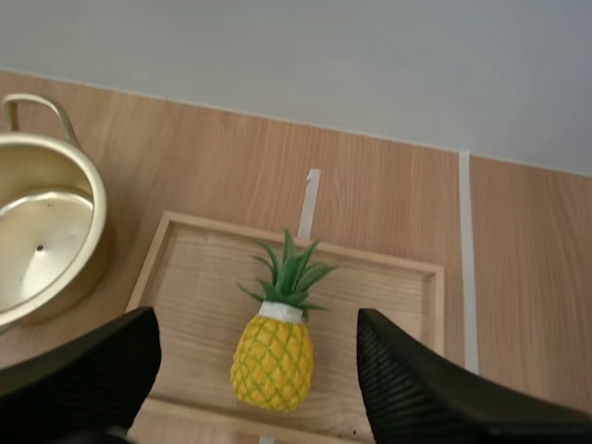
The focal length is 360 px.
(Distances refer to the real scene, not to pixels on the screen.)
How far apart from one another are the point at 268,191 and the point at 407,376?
0.309m

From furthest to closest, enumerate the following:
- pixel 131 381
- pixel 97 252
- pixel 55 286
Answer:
pixel 97 252
pixel 55 286
pixel 131 381

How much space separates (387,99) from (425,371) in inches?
12.89

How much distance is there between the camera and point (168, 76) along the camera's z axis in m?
0.377

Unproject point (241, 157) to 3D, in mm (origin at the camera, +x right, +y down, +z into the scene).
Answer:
(-61, -73, 387)

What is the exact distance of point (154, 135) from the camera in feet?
1.288

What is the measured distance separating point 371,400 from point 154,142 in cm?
36.9

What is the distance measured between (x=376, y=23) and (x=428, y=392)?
0.947 ft

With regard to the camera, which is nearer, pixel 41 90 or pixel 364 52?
pixel 364 52

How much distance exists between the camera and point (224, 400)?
28.0cm

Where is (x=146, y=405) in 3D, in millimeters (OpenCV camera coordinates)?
(-113, 134, 264)

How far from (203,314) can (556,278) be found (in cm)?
33.9

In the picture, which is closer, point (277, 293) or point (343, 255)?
point (277, 293)

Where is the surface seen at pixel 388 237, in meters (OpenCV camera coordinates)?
(0.090, 0.012, 0.357)

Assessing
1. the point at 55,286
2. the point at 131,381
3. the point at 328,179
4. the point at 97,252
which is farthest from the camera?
the point at 328,179

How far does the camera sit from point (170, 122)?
1.316ft

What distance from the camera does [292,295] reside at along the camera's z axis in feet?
0.879

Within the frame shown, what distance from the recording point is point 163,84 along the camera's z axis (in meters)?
0.391

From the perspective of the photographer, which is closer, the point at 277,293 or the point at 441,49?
the point at 277,293

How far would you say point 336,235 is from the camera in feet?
1.162

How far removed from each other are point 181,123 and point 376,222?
0.241 metres

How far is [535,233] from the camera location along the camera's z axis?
0.369m

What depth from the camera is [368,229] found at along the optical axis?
0.359 m
